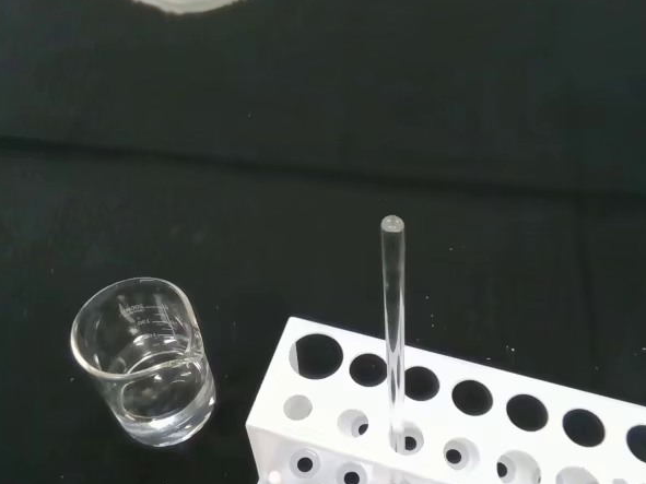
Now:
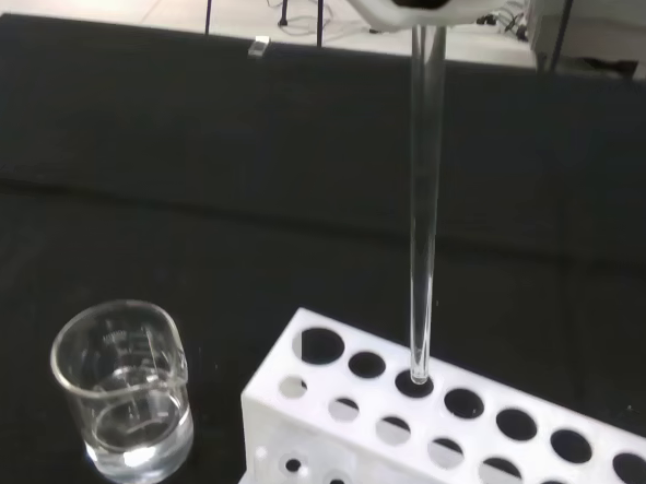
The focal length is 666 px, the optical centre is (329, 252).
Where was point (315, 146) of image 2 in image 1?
[319, 84]
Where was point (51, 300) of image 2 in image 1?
[68, 265]
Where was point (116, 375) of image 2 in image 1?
[135, 342]
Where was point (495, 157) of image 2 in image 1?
[506, 85]
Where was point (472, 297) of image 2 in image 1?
[483, 240]
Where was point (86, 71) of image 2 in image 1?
[80, 13]
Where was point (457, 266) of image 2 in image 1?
[467, 207]
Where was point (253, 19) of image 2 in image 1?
out of view
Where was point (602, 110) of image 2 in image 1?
[619, 24]
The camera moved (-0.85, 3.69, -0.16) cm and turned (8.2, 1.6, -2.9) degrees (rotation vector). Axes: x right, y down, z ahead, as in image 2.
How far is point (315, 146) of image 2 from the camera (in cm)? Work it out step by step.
Same point in image 1: (319, 84)
Lens distortion: small
Corrected for the turn = (319, 84) rotated by (-8.2, -1.6, 2.9) degrees = (307, 182)
Parallax in y = 182 − 146 = 36 px
Pixels from centre = 182 − 252 = -70 px
Depth = (focal length × move down − pixels from centre × move ahead) / parallax = (666 × 3.69 − (-70) × (-0.16)) / 36 = (2457.54 − 11.2) / 36 = 2446.34 / 36 = 68.0 cm
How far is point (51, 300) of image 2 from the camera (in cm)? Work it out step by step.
Same point in image 1: (68, 265)
Lens distortion: small
Corrected for the turn = (68, 265) rotated by (-8.2, -1.6, 2.9) degrees = (40, 348)
Parallax in y = 348 − 300 = 48 px
Pixels from centre = 348 − 252 = 96 px
Depth = (focal length × move down − pixels from centre × move ahead) / parallax = (666 × 3.69 − 96 × (-0.16)) / 48 = (2457.54 − (-15.36)) / 48 = 2472.9 / 48 = 51.5 cm
